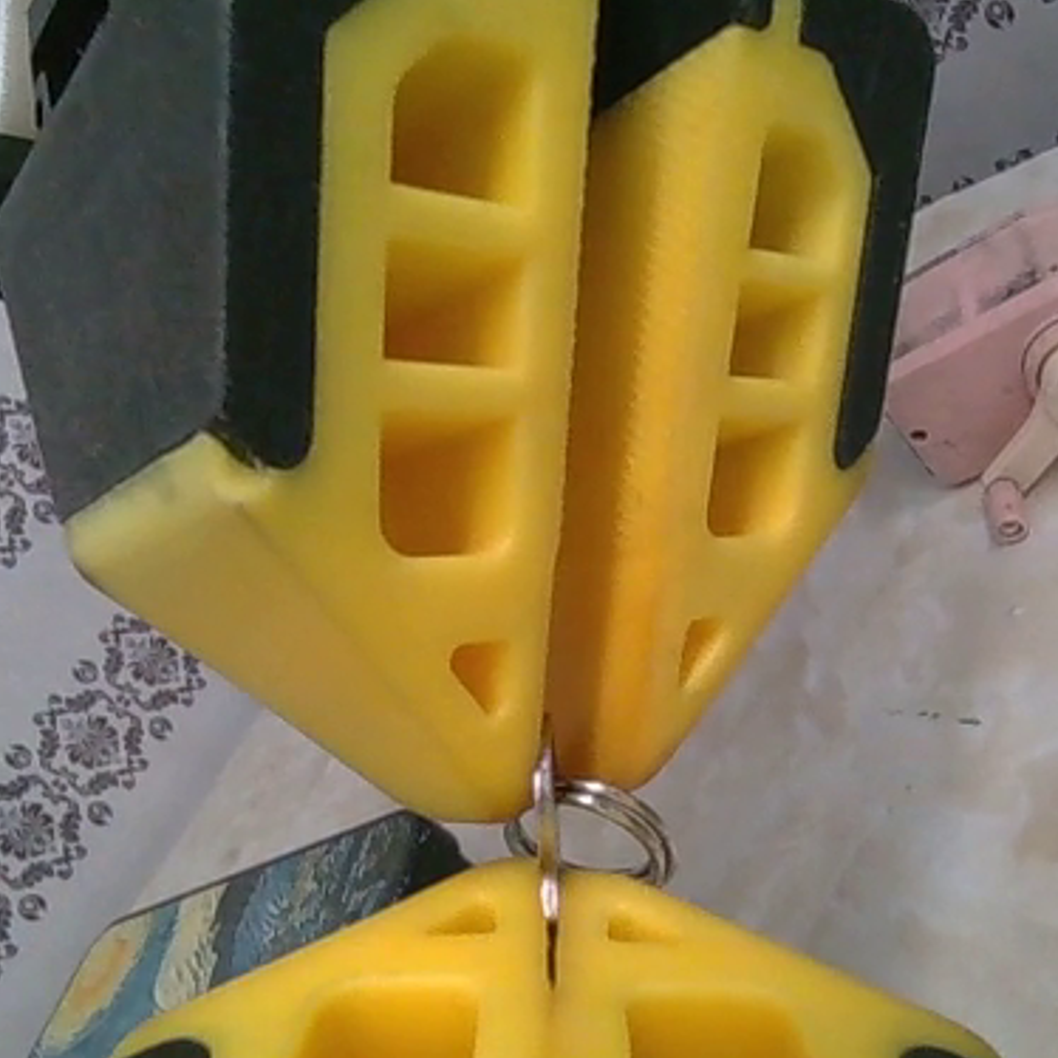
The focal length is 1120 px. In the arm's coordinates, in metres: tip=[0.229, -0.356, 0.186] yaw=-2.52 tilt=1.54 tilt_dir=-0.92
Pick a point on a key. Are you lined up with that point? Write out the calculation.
Key: at (553, 878)
Spot straight below the gripper: (556, 927)
Gap right in the image: about 0.007 m
Gap up in the image: about -0.005 m (measured in the arm's xy plane; from this camera angle, the point appears above the landing spot)
Image right, in the arm's axes = (cos(yaw), sin(yaw)) = (cos(-2.52), sin(-2.52)) = (-0.813, -0.582)
Image up, in the arm's axes = (-sin(yaw), cos(yaw)) = (0.582, -0.813)
Move = gap right * image right + gap up * image up = 0.007 * (-0.813, -0.582) + (-0.005) * (0.582, -0.813) = (-0.009, 0.000) m
Target = tip + move = (0.229, -0.356) + (-0.009, 0.000) = (0.220, -0.356) m
Length of the move = sqrt((-0.009)^2 + 0.000^2) = 0.009 m
Lined up (within 0.02 m)? 0.009 < 0.02, so yes
